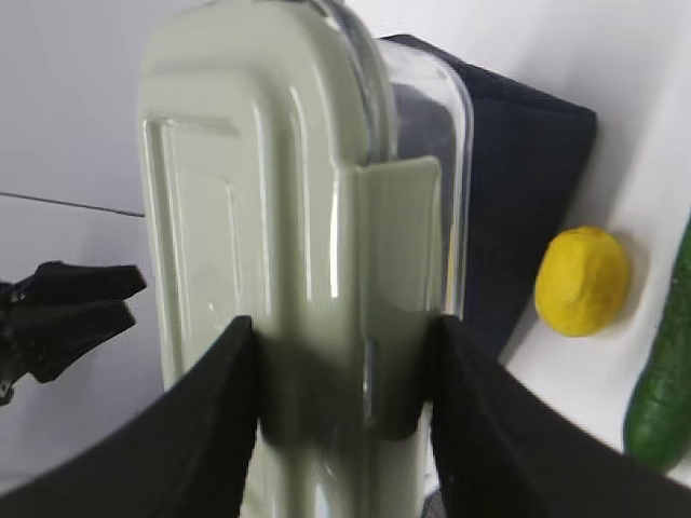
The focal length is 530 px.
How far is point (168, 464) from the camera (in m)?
0.066
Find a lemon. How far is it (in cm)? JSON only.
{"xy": [581, 286], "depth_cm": 30.9}
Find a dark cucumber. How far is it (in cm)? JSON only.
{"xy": [659, 416], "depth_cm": 26.3}
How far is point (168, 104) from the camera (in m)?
0.126
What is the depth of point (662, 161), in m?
0.315
